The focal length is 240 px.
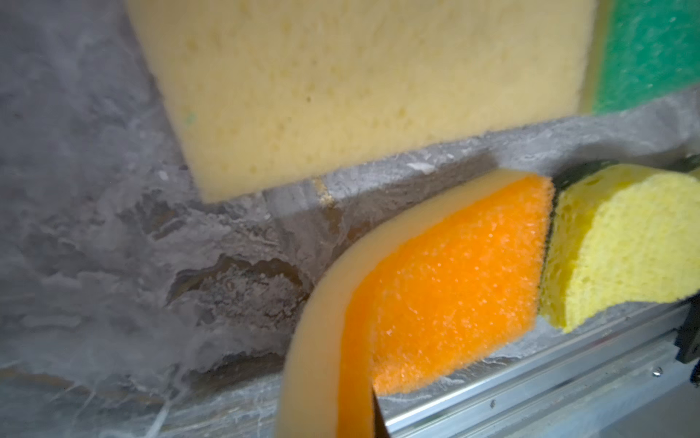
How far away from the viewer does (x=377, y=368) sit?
0.086 metres

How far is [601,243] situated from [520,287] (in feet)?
0.137

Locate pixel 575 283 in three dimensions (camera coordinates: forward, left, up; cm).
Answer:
(11.0, -10.5, -2.5)

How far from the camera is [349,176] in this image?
85 millimetres

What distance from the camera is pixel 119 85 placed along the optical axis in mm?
61

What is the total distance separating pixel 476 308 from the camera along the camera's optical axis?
0.095 meters

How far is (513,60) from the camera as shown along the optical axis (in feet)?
0.218

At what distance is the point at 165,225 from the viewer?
0.073 meters

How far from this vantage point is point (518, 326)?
0.109 meters

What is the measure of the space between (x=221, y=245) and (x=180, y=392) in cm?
5.9

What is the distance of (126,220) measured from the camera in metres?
0.070

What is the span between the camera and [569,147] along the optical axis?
11.1cm

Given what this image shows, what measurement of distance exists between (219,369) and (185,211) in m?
0.060

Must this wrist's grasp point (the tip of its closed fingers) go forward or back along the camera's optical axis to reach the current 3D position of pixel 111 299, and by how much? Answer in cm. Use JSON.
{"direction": "back", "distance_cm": 2.0}

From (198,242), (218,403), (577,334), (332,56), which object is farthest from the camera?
(577,334)

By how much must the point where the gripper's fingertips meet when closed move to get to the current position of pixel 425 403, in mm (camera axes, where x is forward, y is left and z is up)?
(46, -47, -47)

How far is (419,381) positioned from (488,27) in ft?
0.367

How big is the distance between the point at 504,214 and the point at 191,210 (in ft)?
0.335

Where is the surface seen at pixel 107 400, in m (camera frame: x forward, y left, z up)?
(0.086, 0.083, -0.058)

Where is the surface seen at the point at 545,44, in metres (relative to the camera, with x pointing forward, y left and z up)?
(0.067, -0.056, 0.046)

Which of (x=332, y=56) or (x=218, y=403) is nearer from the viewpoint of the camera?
(x=332, y=56)

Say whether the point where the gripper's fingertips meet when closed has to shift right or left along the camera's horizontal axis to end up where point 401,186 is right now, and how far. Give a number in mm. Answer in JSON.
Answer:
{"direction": "right", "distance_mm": 22}

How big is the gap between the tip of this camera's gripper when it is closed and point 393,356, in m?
0.020

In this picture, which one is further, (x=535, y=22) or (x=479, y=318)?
(x=479, y=318)

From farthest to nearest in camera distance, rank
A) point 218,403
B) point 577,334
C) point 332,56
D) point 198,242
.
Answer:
1. point 577,334
2. point 218,403
3. point 198,242
4. point 332,56

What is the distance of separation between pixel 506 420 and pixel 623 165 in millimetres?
171
